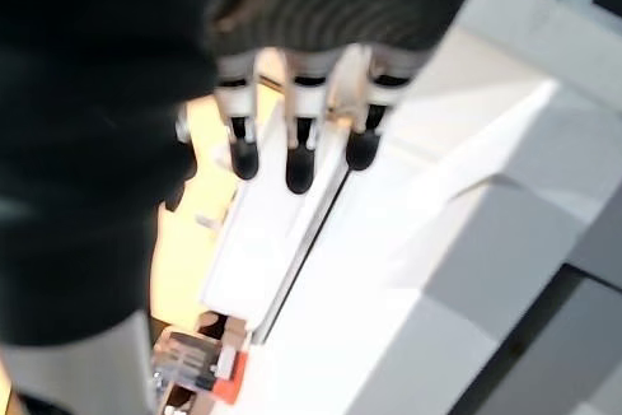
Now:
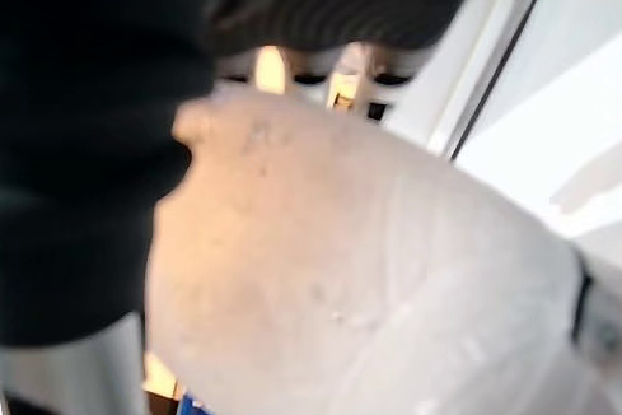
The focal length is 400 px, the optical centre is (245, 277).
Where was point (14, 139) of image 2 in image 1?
on the gripper
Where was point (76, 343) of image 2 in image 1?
on the gripper
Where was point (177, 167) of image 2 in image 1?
on the gripper
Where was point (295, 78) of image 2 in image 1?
on the gripper
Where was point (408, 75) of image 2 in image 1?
on the gripper
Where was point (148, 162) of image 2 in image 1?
on the gripper
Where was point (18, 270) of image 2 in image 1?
on the gripper
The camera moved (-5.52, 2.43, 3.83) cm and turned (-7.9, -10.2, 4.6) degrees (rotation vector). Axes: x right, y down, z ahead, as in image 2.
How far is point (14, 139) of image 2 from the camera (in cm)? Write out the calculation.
Match in image 1: it moves with the camera, so can't triangulate
Estimated depth ~ 4.9 cm
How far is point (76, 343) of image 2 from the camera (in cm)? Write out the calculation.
Match in image 1: it moves with the camera, so can't triangulate
Estimated depth ~ 6.7 cm
